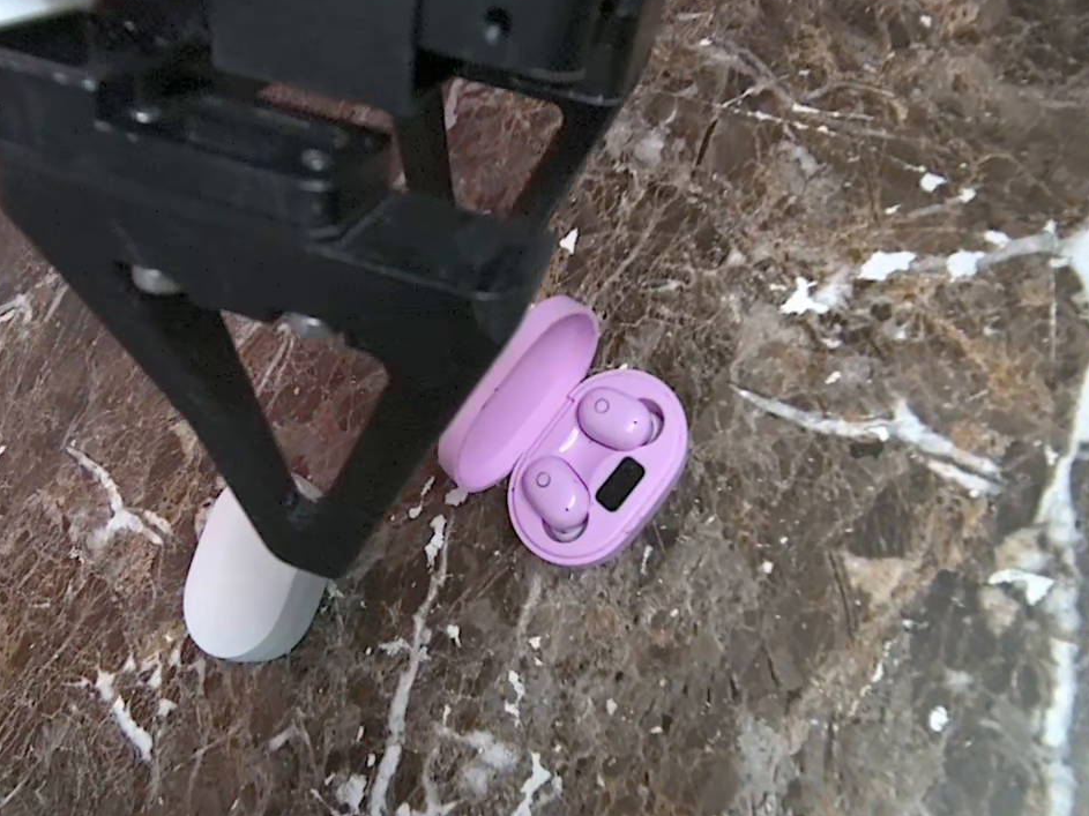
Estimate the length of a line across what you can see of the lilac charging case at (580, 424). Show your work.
Physical size ≈ 5.2 cm
Edge pixels: (508, 505), (630, 369)
Size in pixels = sqrt((630 - 508)^2 + (505 - 369)^2) = 183 px
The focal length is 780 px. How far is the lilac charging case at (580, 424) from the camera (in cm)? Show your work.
Depth = focal length * physical size / size in pixels = 780 * 5.2 / 183 = 22.2 cm
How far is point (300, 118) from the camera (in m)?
0.095
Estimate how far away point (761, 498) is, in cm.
22.5
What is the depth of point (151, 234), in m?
0.094
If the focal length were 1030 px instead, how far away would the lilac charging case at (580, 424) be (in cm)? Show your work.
Depth = focal length * physical size / size in pixels = 1030 * 5.2 / 183 = 29.3 cm
